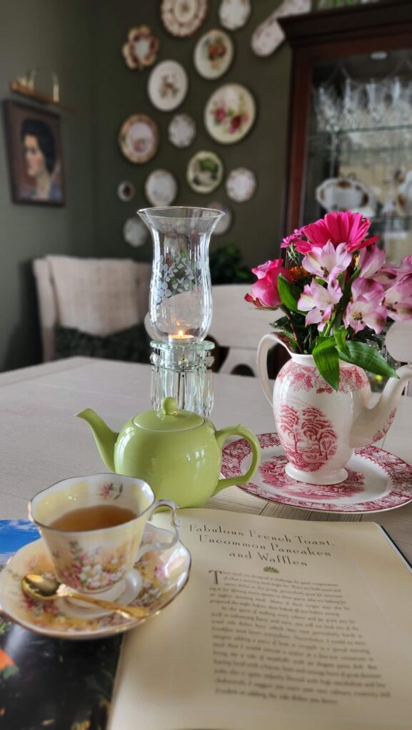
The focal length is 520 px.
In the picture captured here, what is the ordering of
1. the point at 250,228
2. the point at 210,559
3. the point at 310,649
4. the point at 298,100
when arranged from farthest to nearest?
1. the point at 250,228
2. the point at 298,100
3. the point at 210,559
4. the point at 310,649

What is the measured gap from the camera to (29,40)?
2.52 metres

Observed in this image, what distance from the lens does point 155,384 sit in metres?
0.80

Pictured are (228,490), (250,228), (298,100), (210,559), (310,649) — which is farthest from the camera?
(250,228)

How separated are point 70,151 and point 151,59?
66 cm

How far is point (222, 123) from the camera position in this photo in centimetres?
274

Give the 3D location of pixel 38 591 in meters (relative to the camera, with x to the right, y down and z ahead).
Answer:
(-0.13, 0.17, 0.40)

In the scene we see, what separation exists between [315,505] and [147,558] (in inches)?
8.6

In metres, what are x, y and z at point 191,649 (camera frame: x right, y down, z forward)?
(-0.01, 0.20, 0.37)

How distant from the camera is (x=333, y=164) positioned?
7.59ft

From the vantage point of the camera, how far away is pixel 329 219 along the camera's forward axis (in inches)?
22.0

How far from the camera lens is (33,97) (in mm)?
2529

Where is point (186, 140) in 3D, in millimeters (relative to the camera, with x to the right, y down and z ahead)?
(-104, -1217, 2838)

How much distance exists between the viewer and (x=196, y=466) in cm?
54

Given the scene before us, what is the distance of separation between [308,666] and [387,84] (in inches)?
94.1

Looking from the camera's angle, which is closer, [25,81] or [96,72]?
[25,81]

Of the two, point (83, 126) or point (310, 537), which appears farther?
point (83, 126)

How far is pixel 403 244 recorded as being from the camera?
90.0 inches

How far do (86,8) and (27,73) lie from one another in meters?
0.73

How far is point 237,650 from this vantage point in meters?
0.36

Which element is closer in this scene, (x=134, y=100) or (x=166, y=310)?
(x=166, y=310)

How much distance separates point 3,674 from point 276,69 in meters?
2.81

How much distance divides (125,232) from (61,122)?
26.1 inches
